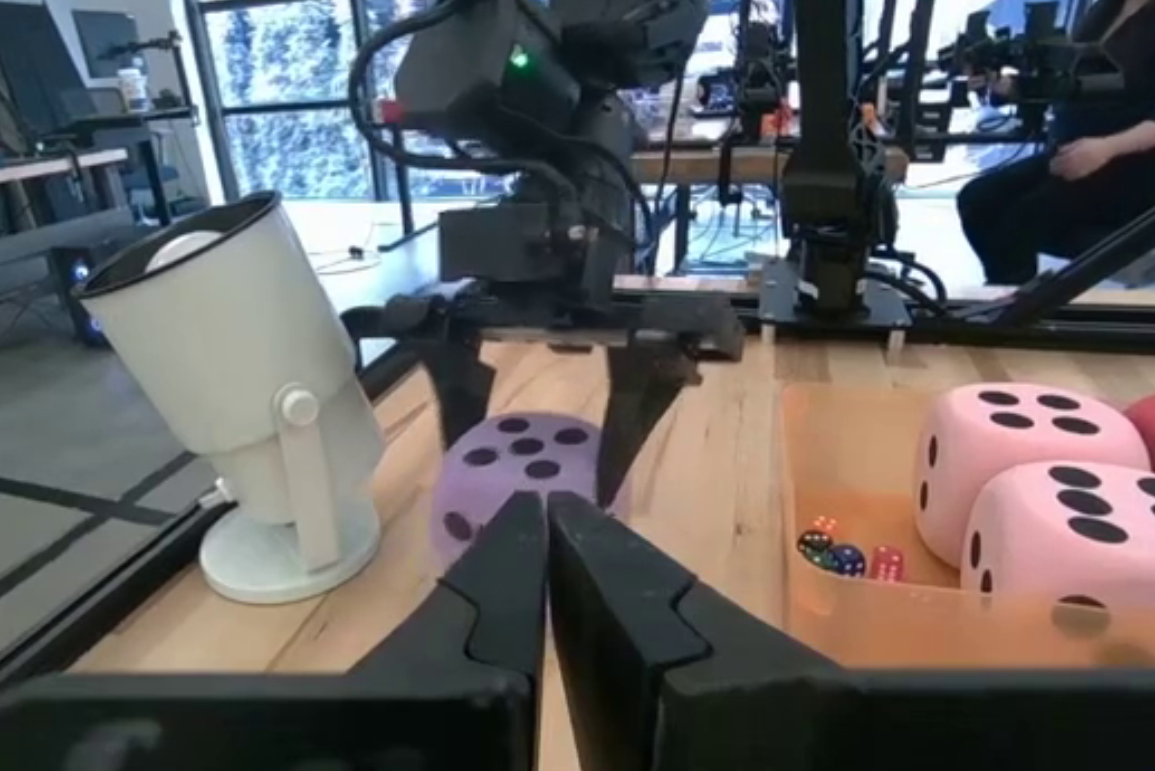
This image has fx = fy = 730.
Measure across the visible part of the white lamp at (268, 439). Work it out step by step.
Actual size ≈ 21.1 cm
Edges: (172, 225), (334, 584)
Apparent size = √((334 - 172)² + (584 - 225)²) = 394 px
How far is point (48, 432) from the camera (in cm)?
261.0
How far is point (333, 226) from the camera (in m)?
4.917
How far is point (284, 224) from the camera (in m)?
0.348
